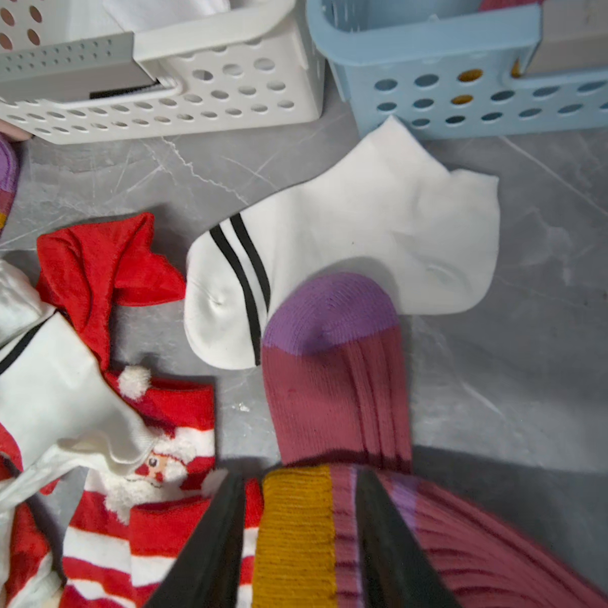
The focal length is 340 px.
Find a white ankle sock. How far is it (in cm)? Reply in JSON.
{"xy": [391, 218], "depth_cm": 17.5}
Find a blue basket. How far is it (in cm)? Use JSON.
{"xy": [422, 58], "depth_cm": 9.9}
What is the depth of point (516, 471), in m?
0.158
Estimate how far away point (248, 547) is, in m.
0.175
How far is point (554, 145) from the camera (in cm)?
16.3
